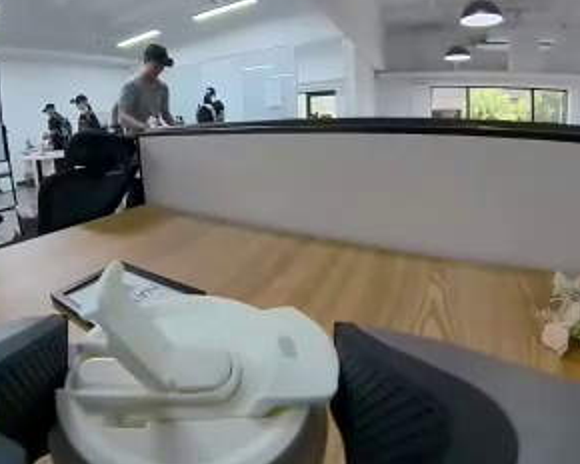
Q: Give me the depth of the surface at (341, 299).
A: 495 millimetres
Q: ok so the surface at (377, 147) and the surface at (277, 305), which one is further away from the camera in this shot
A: the surface at (377, 147)
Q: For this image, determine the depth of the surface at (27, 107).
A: 4009 millimetres
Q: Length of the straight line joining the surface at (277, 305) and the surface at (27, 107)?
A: 6542 millimetres
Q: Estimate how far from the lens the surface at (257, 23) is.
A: 4990 millimetres
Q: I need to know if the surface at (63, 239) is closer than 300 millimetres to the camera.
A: nope
